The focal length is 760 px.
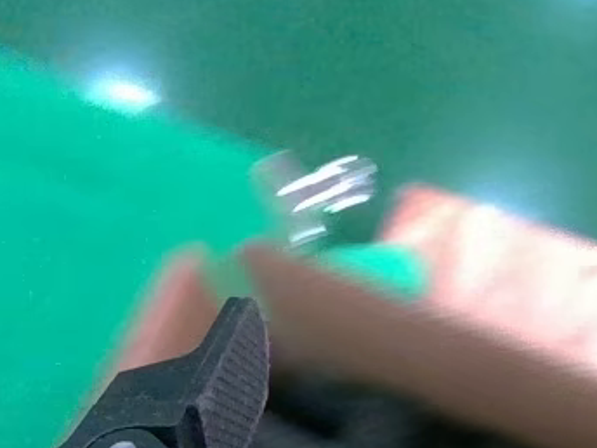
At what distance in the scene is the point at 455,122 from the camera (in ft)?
1.733

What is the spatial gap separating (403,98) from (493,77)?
6.7cm

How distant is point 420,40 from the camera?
55.3 cm

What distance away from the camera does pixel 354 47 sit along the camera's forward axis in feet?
1.840

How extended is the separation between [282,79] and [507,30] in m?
0.168

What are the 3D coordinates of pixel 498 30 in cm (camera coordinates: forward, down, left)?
(54.7, -14.2, -14.7)

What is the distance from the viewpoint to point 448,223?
1.625ft

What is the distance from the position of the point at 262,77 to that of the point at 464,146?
0.153 metres

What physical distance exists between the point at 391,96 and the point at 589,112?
5.57 inches

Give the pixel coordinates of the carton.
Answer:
(552, 320)

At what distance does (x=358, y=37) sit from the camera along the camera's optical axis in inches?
22.18

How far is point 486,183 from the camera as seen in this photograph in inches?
20.12

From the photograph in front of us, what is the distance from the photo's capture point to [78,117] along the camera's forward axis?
0.563 m

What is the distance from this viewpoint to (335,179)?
0.531 m

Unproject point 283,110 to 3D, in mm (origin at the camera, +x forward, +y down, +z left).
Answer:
(556, -80, 7)
